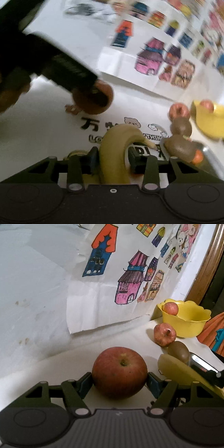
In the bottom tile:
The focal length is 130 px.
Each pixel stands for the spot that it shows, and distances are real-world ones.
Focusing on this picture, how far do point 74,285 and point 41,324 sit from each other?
61mm

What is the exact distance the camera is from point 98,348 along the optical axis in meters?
0.228

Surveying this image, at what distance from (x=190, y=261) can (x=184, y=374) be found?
607 millimetres

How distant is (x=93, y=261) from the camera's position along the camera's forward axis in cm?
13.9

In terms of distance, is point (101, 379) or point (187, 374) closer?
point (101, 379)

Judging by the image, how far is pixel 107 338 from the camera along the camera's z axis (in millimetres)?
264

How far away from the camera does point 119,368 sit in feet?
0.401

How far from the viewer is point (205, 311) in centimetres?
40.7

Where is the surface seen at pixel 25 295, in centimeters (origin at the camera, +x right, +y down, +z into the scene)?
(-8.6, -4.1, 10.0)

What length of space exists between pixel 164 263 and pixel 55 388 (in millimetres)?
359

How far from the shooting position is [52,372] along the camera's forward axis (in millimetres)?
152

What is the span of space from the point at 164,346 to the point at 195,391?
0.262 metres

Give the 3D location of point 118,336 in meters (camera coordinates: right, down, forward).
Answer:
(0.014, 0.000, 0.288)

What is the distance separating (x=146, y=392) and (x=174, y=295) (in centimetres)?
55.4

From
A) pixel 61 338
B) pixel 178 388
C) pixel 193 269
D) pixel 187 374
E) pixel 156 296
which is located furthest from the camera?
pixel 193 269

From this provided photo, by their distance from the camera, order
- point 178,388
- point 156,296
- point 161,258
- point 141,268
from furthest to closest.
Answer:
point 156,296 > point 161,258 > point 141,268 > point 178,388

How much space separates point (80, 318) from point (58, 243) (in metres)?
0.105

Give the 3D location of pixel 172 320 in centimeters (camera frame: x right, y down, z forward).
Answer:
(20.5, -5.5, 39.7)

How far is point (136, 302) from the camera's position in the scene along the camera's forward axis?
285mm

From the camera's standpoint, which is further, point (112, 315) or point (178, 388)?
point (112, 315)

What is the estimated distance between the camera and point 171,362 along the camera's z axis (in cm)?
17.4

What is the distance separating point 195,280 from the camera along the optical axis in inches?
19.05
